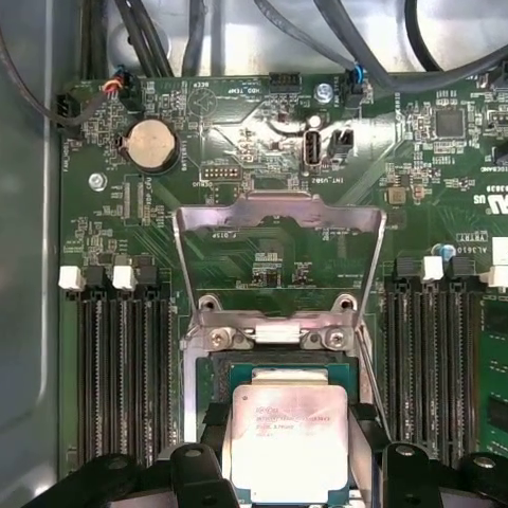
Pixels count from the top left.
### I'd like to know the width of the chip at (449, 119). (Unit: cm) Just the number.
1.2

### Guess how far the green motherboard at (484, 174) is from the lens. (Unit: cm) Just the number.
17.0

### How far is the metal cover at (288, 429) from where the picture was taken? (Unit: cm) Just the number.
15.5

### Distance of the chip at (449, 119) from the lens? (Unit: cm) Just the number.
17.1

